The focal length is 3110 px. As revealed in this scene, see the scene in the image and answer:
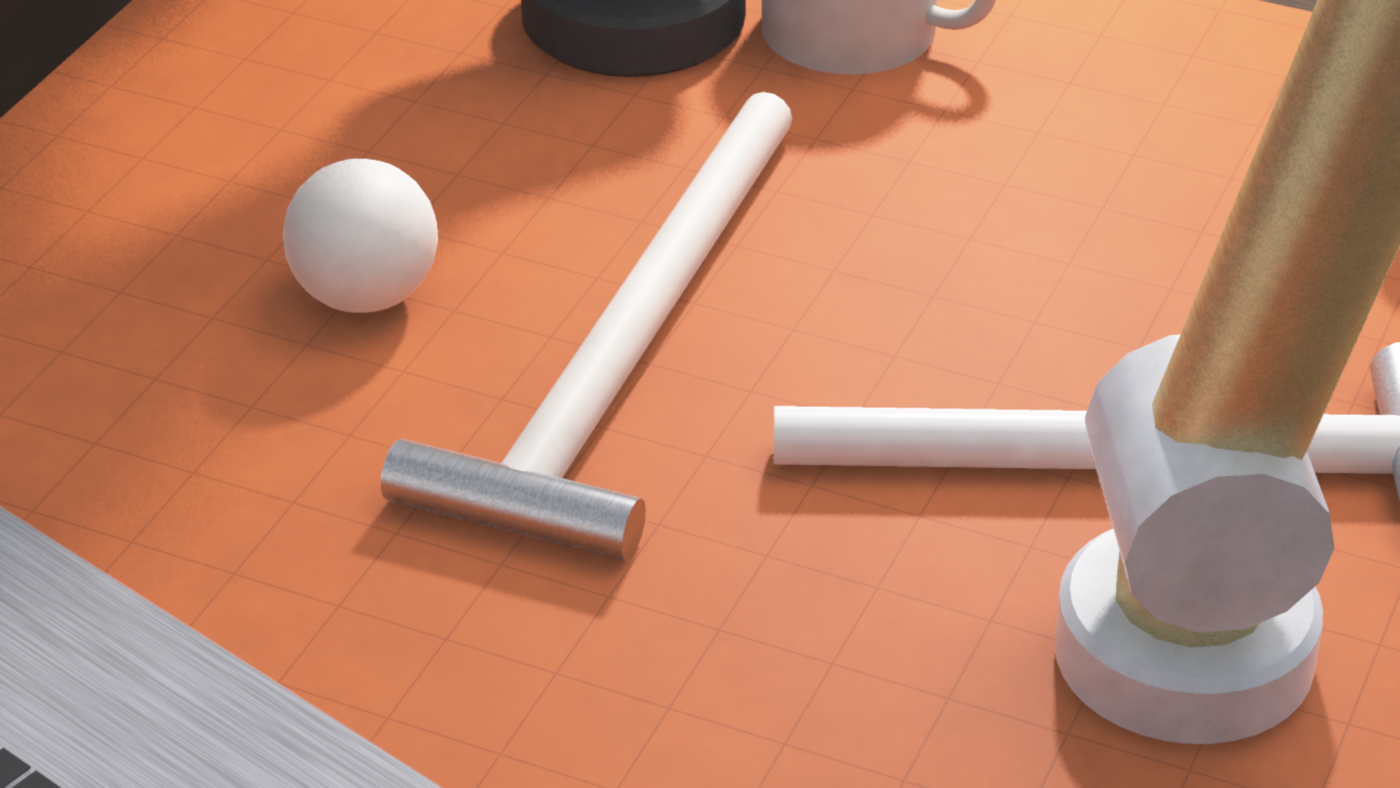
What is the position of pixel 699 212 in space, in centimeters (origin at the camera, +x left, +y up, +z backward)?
(0.0, 8.5, -145.4)

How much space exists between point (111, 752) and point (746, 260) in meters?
0.418

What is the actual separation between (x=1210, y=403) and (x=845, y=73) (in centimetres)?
49.4

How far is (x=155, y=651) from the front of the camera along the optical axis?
123.9 centimetres

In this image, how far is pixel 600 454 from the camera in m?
1.354

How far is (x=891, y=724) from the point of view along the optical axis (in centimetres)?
122.3

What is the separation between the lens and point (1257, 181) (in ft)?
3.613

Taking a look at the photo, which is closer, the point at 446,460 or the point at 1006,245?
the point at 446,460

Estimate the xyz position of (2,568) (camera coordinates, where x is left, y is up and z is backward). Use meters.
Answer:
(0.287, -0.072, -1.278)

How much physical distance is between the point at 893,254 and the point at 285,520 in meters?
0.329

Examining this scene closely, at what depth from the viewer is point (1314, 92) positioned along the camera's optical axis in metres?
1.069

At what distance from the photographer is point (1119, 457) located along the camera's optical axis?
1178 mm

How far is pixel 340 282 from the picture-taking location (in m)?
1.395

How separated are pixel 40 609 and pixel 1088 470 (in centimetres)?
44.6

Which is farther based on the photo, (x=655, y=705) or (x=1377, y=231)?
(x=655, y=705)

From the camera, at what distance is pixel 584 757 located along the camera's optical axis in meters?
1.209

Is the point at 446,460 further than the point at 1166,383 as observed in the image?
Yes
